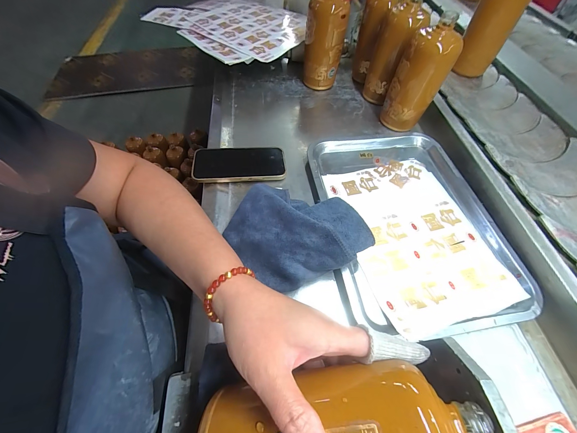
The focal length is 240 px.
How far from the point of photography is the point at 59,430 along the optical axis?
13.8 centimetres

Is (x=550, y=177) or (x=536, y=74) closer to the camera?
(x=550, y=177)

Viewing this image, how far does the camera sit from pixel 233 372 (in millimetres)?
221

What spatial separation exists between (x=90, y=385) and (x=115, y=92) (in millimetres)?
2306

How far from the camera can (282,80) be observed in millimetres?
612

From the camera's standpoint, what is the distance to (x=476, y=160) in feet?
1.39

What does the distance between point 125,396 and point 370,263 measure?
298 millimetres

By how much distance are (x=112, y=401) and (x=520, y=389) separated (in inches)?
16.05

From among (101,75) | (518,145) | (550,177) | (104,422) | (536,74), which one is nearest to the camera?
(104,422)

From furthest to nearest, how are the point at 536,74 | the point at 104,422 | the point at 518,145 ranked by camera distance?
the point at 536,74 → the point at 518,145 → the point at 104,422

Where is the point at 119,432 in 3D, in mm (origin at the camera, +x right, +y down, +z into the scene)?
(-123, 157, 175)

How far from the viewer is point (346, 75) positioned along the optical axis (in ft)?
2.15

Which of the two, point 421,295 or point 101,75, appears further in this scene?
point 101,75

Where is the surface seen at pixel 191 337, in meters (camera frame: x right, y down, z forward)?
(-0.115, 0.143, 0.287)

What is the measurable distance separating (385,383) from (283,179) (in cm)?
32.4

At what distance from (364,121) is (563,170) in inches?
14.12

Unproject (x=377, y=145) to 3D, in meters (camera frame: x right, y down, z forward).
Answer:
(0.176, -0.141, 0.478)

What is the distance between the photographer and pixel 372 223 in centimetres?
38.7

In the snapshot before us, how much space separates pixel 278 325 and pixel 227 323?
3.9 cm

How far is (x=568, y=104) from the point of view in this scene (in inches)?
20.40

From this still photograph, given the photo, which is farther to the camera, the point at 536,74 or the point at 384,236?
the point at 536,74

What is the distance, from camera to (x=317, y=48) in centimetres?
60.2

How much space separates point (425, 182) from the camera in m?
0.44
